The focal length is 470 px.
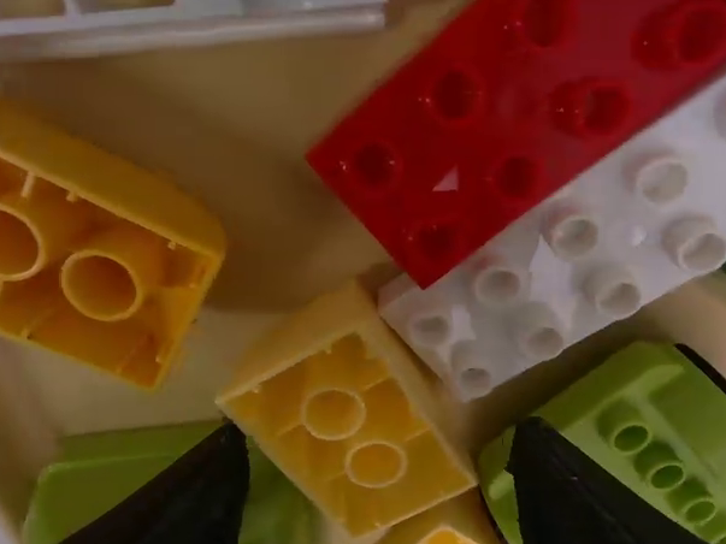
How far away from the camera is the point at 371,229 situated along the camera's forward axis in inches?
3.44

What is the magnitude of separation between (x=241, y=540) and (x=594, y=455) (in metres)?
0.08

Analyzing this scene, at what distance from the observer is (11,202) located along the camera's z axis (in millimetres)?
76

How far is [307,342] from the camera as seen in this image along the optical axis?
0.09 metres

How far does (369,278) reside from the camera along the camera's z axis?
0.10m

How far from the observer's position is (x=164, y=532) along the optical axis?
0.06m

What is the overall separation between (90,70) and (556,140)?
0.09 m

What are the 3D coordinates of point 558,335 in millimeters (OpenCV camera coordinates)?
(41, 13, 97)

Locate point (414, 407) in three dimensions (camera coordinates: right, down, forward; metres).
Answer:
(0.010, 0.027, 0.093)

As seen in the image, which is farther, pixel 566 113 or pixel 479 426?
pixel 479 426

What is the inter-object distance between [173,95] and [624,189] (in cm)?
8.6

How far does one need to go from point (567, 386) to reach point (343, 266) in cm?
6.5

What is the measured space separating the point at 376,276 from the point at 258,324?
0.097 feet

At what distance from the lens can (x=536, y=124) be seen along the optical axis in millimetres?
78

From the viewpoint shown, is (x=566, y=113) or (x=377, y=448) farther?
(x=377, y=448)

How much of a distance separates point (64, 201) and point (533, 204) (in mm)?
81

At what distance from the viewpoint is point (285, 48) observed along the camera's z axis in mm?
87

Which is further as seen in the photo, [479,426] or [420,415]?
[479,426]

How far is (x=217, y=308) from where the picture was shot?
0.11 meters

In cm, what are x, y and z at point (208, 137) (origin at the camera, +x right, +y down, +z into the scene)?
(-3.0, -2.6, 9.3)

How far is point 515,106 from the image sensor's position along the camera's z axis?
77mm
